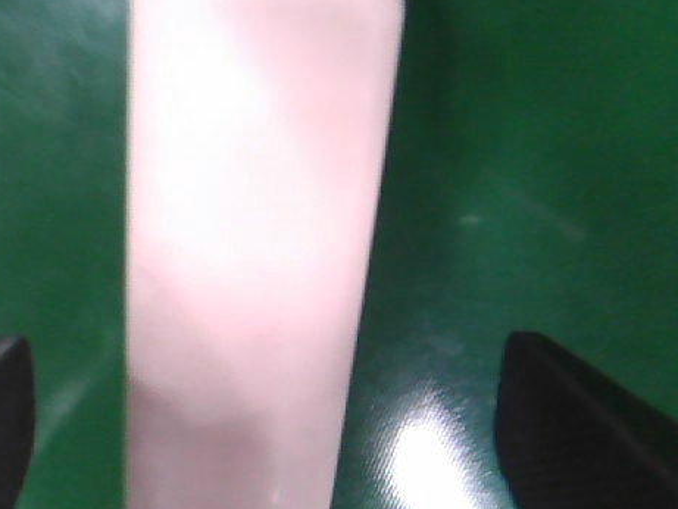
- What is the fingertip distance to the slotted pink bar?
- 5.9 cm
